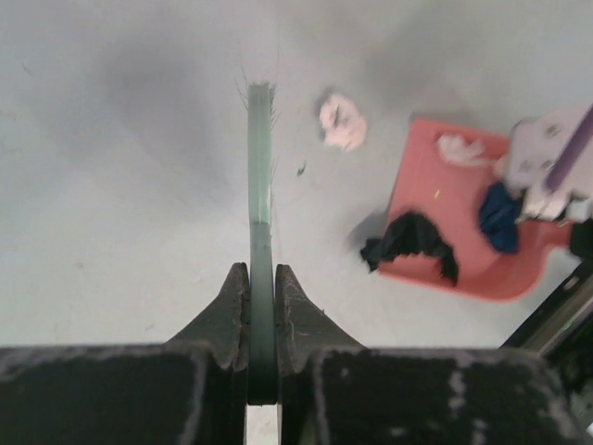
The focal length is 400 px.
Input: Find the distance between the spot at (592, 338) and the camera. (Unit: cm)
Output: 38.8 cm
Input: I want to know how far the spot at (592, 338) is from the dark scrap located at (410, 239). (Unit: cm)
Output: 21.1 cm
Input: I'd like the distance from the camera to the dark scrap located at (410, 239). (Unit: cm)
Output: 34.0 cm
